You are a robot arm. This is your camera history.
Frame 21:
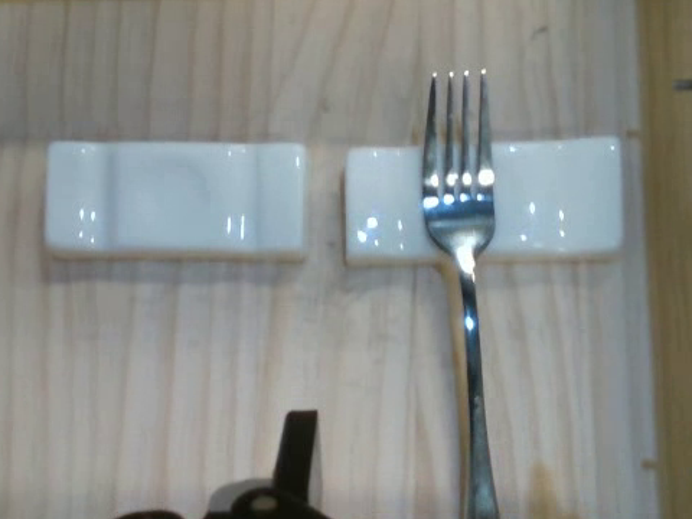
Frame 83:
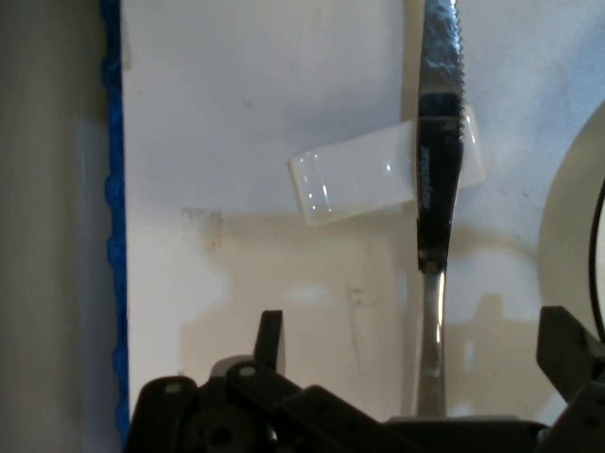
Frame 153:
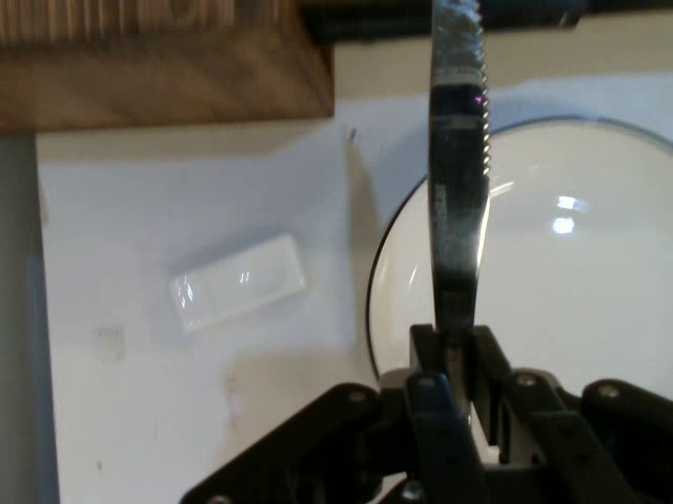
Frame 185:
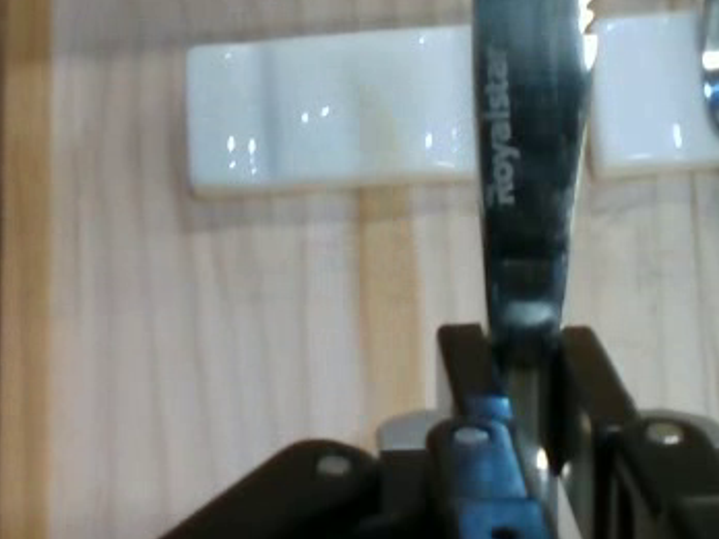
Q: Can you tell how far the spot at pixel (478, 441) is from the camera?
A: Approximately 14.1 centimetres
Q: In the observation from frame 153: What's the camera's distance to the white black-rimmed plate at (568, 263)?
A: Approximately 32.8 centimetres
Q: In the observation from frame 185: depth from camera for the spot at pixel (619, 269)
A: Approximately 36.6 centimetres
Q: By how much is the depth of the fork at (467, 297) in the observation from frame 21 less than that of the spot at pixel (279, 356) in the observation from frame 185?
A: 5.5 centimetres
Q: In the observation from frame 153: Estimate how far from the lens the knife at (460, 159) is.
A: Approximately 16.2 centimetres
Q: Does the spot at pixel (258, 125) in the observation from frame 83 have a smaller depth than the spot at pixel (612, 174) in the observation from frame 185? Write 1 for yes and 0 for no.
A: 1
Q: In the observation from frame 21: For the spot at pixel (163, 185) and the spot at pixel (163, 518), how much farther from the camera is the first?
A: Approximately 22.2 centimetres
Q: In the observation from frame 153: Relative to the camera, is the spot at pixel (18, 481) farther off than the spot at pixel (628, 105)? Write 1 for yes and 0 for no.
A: 1
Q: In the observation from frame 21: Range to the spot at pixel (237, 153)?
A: Approximately 34.3 centimetres
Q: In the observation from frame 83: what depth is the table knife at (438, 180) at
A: Approximately 22.2 centimetres
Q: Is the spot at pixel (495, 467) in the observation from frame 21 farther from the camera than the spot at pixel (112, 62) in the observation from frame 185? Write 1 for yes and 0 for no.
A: 0
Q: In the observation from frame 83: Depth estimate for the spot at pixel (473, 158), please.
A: Approximately 21.9 centimetres
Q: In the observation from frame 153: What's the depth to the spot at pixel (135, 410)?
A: Approximately 36.6 centimetres
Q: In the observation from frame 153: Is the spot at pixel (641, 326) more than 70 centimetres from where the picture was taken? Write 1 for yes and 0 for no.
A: 0
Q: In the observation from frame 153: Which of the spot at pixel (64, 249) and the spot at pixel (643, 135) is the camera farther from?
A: The spot at pixel (64, 249)
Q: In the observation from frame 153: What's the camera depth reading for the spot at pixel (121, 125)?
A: Approximately 36.1 centimetres
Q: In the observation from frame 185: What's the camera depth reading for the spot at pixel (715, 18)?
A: Approximately 34.9 centimetres
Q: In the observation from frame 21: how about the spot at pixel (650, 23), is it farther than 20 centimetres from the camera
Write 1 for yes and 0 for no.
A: 1
